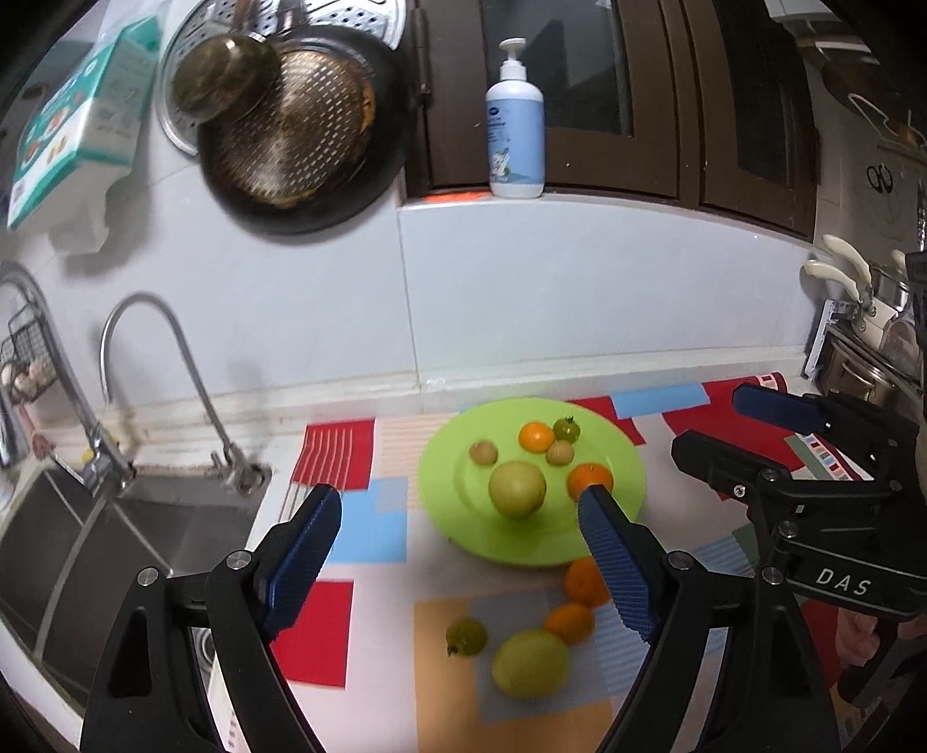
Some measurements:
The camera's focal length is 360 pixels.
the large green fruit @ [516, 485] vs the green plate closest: the large green fruit
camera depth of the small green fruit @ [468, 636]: 19.4 cm
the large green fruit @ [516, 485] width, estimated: 4.7 cm
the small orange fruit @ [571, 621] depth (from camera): 19.1 cm
